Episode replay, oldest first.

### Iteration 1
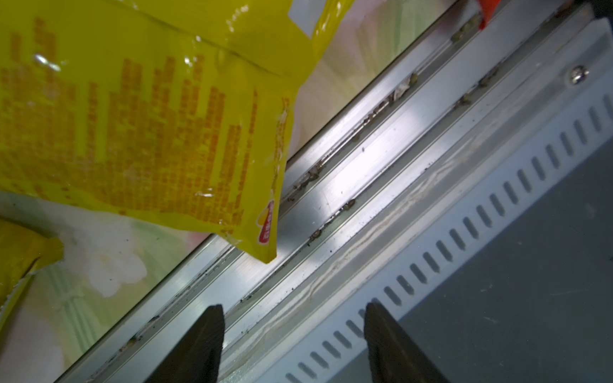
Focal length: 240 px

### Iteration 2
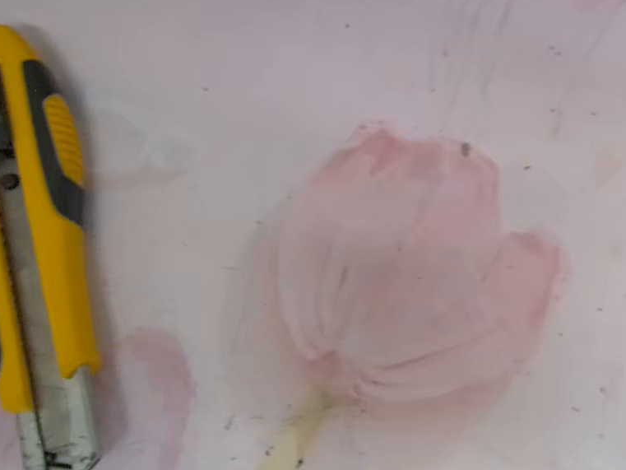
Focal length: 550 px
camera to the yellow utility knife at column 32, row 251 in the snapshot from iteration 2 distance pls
approximately 22.3 centimetres
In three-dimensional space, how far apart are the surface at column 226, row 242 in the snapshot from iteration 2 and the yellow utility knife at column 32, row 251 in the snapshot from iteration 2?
approximately 6.0 centimetres
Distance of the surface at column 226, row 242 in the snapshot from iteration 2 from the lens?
approximately 22.9 centimetres
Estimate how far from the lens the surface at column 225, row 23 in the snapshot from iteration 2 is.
approximately 26.3 centimetres
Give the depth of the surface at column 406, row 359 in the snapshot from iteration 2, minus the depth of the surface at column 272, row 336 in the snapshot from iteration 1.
3.8 centimetres
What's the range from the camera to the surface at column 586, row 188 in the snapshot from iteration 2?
approximately 21.5 centimetres
